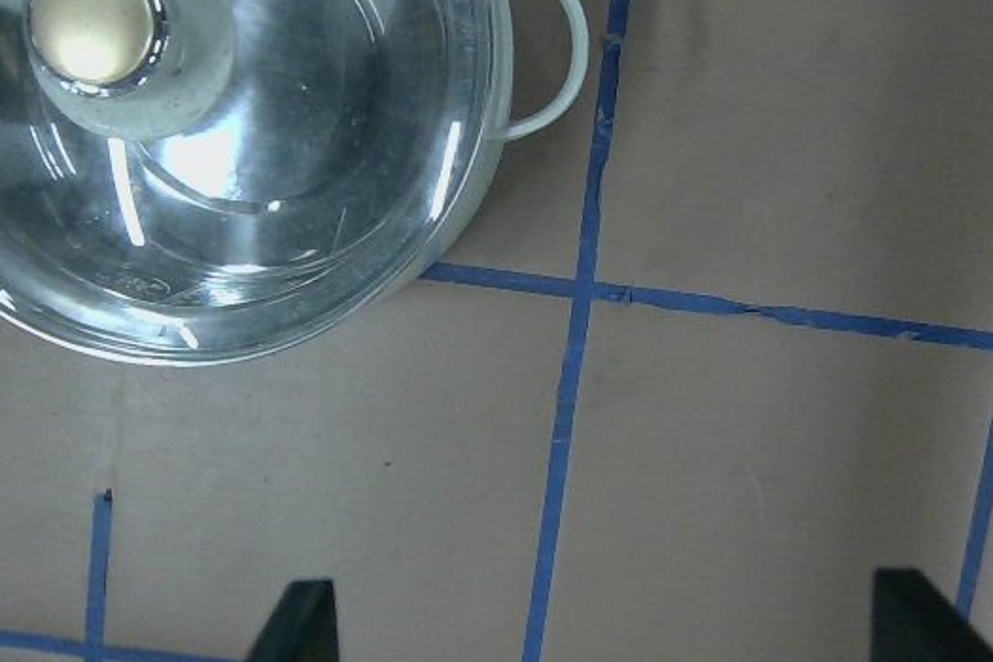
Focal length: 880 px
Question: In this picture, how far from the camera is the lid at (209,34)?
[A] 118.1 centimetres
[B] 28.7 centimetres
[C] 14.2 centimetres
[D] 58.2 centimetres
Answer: B

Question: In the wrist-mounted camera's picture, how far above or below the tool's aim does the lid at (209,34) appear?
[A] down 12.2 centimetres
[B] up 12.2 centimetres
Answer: B

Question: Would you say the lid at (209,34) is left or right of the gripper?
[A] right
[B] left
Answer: B

